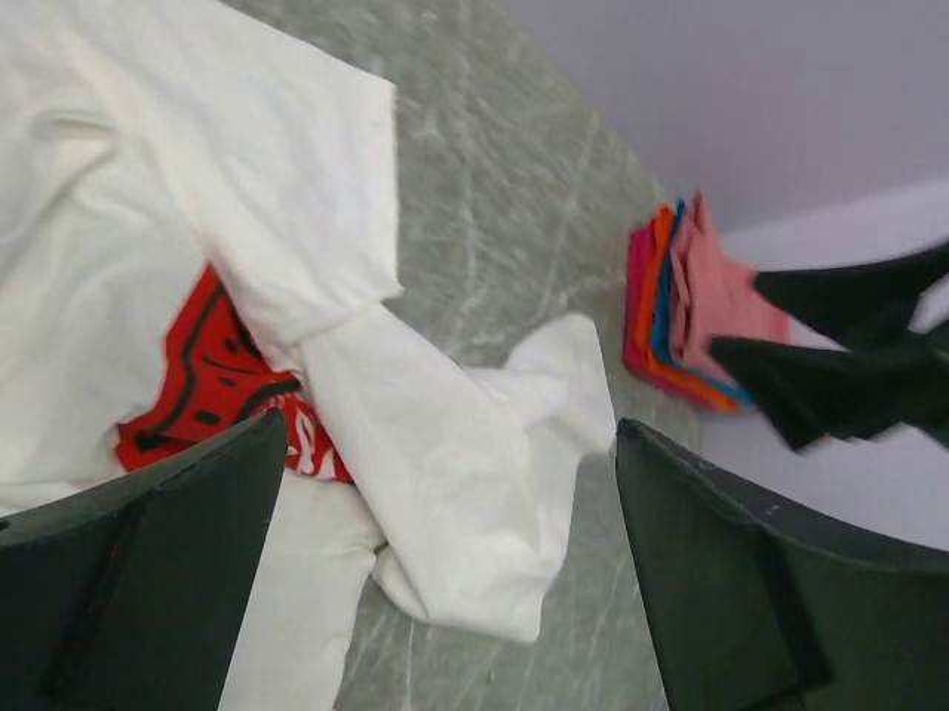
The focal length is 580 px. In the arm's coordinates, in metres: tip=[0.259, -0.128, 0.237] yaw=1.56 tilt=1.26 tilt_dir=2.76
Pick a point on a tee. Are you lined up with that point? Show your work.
Tee: pixel (445, 445)
Where the gripper would land if lowered vertically: (142, 450)
Error right in the image: about 0.200 m
Error up in the image: about 0.013 m
Image right, in the arm's axes = (cos(yaw), sin(yaw)) = (cos(1.56), sin(1.56)) = (0.011, 1.000)
Image up, in the arm's axes = (-sin(yaw), cos(yaw)) = (-1.000, 0.011)
Move = error right * image right + error up * image up = 0.200 * (0.011, 1.000) + 0.013 * (-1.000, 0.011) = (-0.011, 0.200) m
Goal = tip + move = (0.259, -0.128) + (-0.011, 0.200) = (0.248, 0.072) m
Length of the move = sqrt((-0.011)^2 + 0.200^2) = 0.200 m
Lined up (within 0.02 m)? 0.200 >= 0.02, so no
